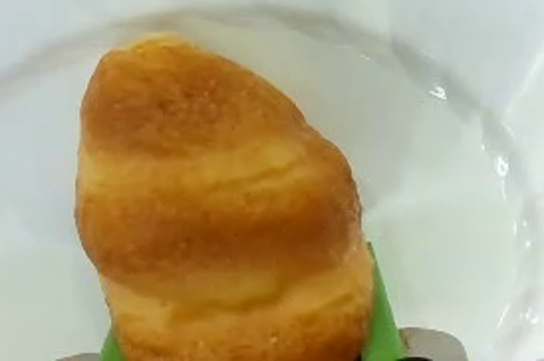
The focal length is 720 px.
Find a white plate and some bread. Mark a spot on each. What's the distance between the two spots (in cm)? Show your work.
White plate: pixel (447, 20), depth ≈ 12.3 cm
Bread: pixel (219, 215), depth ≈ 10.6 cm
Offset in the image plane ≈ 5.2 cm
Depth offset = 12.3 − 10.6 = 1.7 cm
Total distance = √(offset in the image plane² + depth offset²) = √(5.2² + 1.7²) = 5.5 cm
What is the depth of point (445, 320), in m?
0.155
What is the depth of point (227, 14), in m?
0.125
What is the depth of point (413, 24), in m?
0.124
